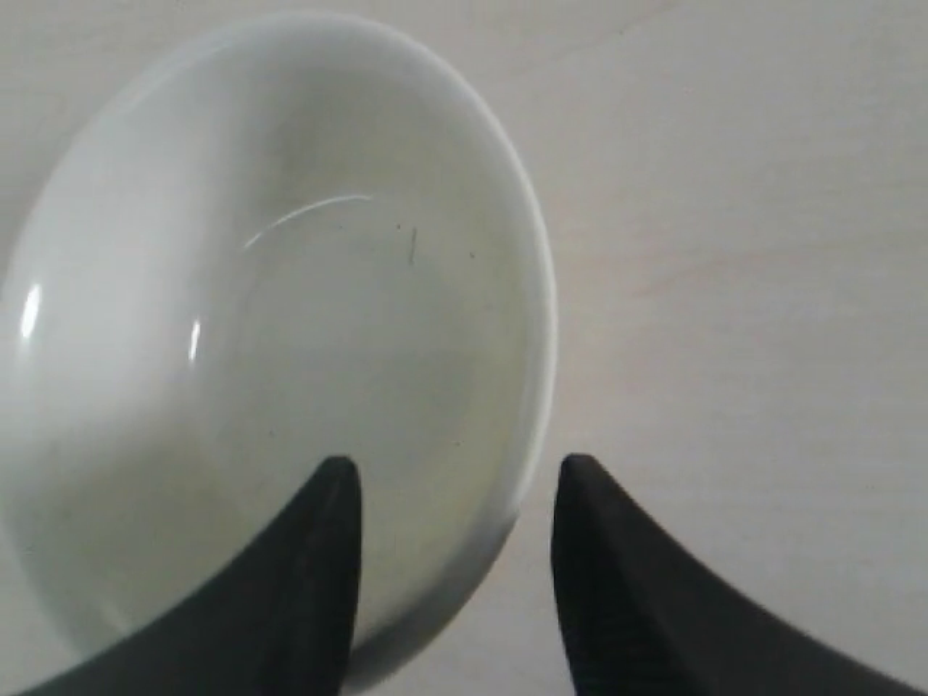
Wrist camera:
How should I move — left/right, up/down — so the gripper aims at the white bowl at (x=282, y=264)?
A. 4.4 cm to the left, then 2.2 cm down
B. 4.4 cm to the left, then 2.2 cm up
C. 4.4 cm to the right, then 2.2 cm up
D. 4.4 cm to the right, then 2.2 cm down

B.

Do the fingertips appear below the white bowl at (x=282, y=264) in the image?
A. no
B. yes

B.

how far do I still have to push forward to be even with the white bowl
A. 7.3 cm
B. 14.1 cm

A.

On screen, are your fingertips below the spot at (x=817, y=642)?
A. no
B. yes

A.

